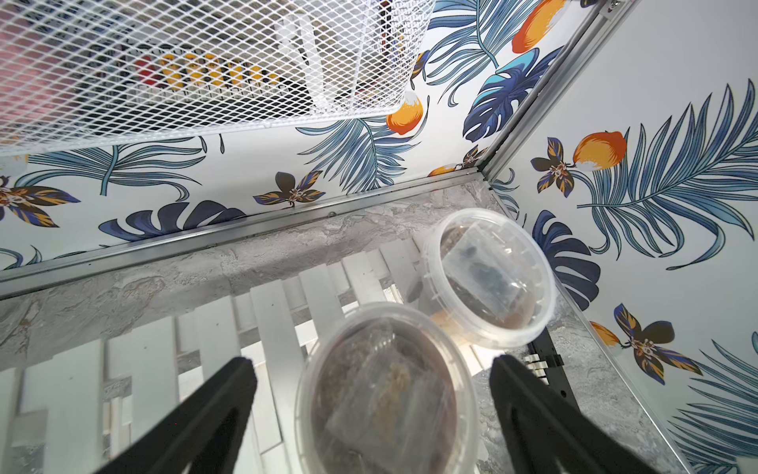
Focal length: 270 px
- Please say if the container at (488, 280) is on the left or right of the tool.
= right
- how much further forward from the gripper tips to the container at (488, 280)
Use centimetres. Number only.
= 4.7
